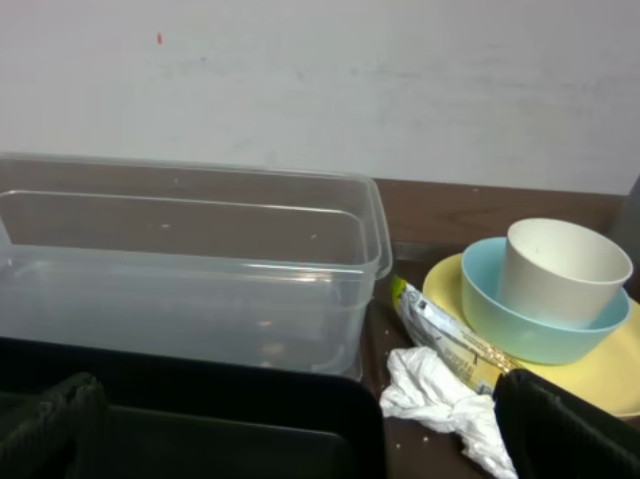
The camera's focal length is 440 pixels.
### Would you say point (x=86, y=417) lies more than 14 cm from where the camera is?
no

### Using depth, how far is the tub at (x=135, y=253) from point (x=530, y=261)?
about 24.2 cm

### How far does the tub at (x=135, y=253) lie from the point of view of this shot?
about 24.0 cm

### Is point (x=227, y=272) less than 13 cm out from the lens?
no

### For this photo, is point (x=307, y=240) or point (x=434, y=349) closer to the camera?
point (x=434, y=349)

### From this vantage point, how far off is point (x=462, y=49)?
about 53.4 cm

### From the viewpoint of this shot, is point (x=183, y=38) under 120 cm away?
yes

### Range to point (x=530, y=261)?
about 28.5 cm

